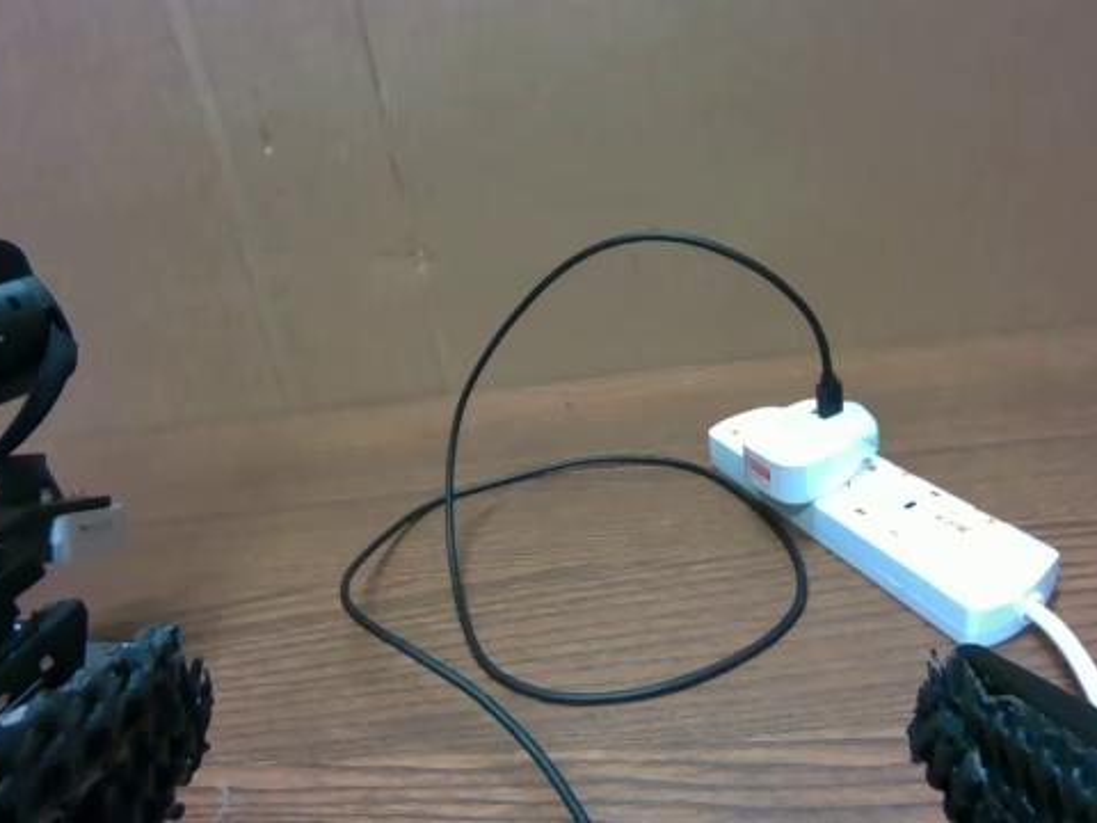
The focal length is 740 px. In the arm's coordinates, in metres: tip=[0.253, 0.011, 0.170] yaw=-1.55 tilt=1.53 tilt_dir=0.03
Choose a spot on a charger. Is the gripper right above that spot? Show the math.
Charger: pixel (807, 451)
Spot straight below the gripper: below the picture
Gap right in the picture ~ 0.097 m
Gap up in the picture ~ 0.263 m
Picture right, in the arm's axes = (cos(yaw), sin(yaw)) = (cos(-1.55), sin(-1.55)) = (0.021, -1.000)
Picture up, in the arm's axes = (-sin(yaw), cos(yaw)) = (1.000, 0.021)
Move = gap right * picture right + gap up * picture up = 0.097 * (0.021, -1.000) + 0.263 * (1.000, 0.021) = (0.265, -0.091) m
Goal = tip + move = (0.253, 0.011) + (0.265, -0.091) = (0.518, -0.080) m
Distance to move = sqrt(0.265**2 + (-0.091)**2) = 0.280 m
Lined up (within 0.02 m)? 0.280 >= 0.02, so no
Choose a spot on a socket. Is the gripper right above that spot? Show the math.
Socket: pixel (931, 538)
Spot straight below the gripper: below the picture
Gap right in the picture ~ 0.141 m
Gap up in the picture ~ 0.214 m
Picture right, in the arm's axes = (cos(yaw), sin(yaw)) = (cos(-1.55), sin(-1.55)) = (0.021, -1.000)
Picture up, in the arm's axes = (-sin(yaw), cos(yaw)) = (1.000, 0.021)
Move = gap right * picture right + gap up * picture up = 0.141 * (0.021, -1.000) + 0.214 * (1.000, 0.021) = (0.217, -0.137) m
Goal = tip + move = (0.253, 0.011) + (0.217, -0.137) = (0.470, -0.126) m
Distance to move = sqrt(0.217**2 + (-0.137)**2) = 0.257 m
Lined up (within 0.02 m)? 0.257 >= 0.02, so no
